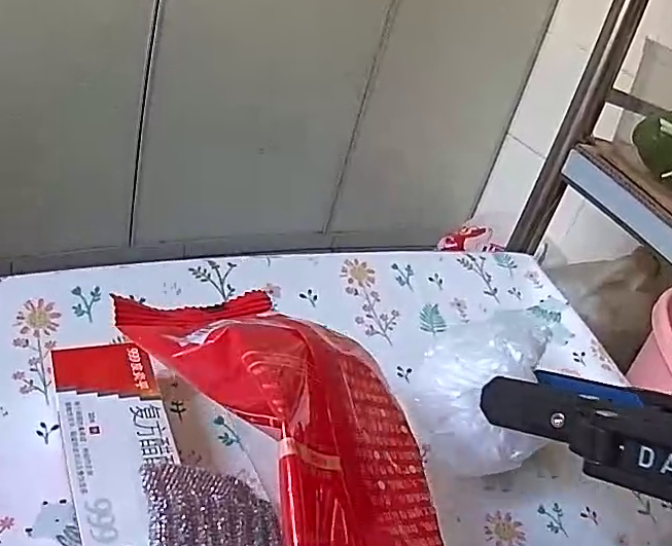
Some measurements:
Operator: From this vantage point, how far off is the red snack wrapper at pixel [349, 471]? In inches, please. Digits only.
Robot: 5.7
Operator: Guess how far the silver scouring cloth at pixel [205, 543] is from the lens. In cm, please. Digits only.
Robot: 16.4
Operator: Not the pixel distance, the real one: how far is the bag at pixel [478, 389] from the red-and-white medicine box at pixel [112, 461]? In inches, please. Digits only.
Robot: 5.7
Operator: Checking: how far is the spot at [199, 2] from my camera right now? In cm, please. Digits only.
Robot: 88.9
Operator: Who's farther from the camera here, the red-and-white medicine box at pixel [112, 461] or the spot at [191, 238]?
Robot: spot at [191, 238]
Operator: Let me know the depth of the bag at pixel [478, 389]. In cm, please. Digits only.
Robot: 24.9
